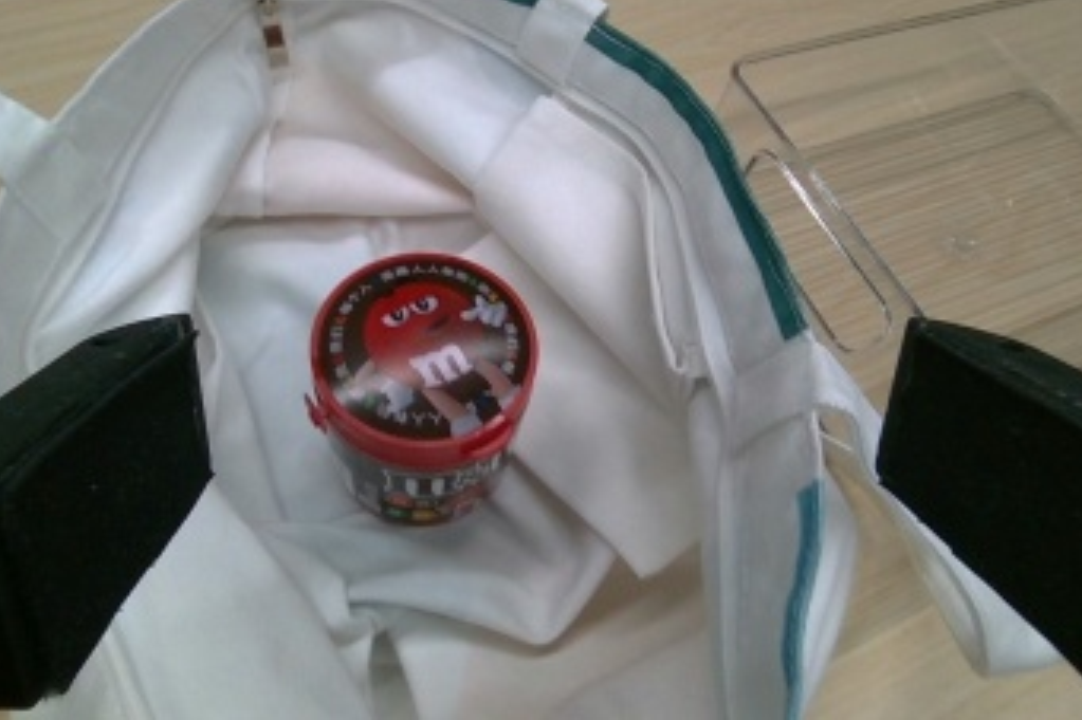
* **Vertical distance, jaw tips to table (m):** 0.160
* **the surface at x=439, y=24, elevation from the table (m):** 0.066
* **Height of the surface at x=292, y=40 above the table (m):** 0.051
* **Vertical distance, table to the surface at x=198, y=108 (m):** 0.061
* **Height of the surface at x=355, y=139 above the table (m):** 0.024
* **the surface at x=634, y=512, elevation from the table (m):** 0.033
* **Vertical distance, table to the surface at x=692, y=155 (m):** 0.081
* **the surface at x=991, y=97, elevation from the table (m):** 0.000
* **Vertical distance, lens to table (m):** 0.258
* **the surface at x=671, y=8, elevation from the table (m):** 0.000
